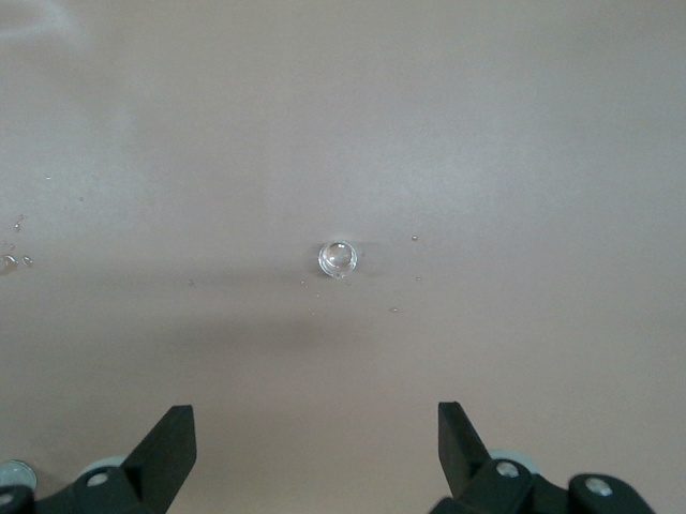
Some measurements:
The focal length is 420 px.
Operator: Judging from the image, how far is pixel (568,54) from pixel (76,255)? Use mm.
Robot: Roughly 785mm.
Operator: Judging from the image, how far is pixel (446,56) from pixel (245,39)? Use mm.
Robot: Roughly 288mm.
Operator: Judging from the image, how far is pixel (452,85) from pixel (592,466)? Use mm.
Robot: Roughly 626mm.
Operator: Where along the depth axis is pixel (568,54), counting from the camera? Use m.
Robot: The depth is 0.58m.
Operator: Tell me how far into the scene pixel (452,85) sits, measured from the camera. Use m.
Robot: Pixel (452,85) sits about 0.59m away.
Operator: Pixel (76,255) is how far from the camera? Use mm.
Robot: Approximately 631mm.
